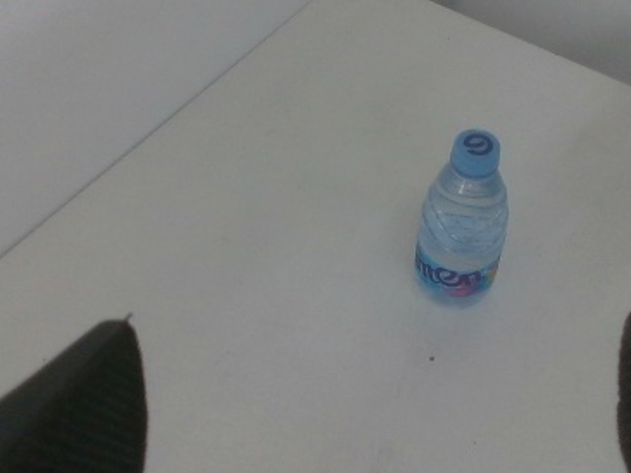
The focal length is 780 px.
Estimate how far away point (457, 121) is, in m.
0.75
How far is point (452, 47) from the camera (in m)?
0.82
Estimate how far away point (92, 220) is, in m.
0.69
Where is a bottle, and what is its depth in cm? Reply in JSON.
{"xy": [462, 221], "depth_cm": 54.0}
